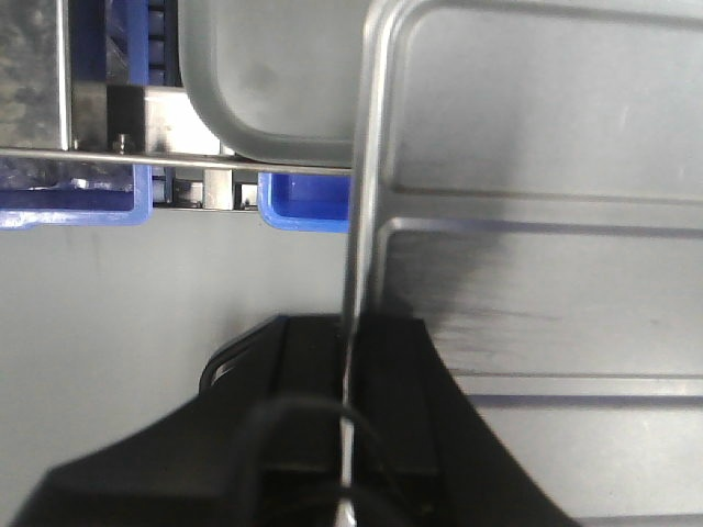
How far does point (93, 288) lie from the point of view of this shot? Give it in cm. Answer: 94.9
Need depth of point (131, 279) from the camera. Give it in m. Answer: 0.957
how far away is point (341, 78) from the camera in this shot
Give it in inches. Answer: 9.7
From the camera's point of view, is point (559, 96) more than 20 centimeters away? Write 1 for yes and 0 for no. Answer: 0
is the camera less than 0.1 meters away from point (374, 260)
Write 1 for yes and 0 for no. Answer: 0
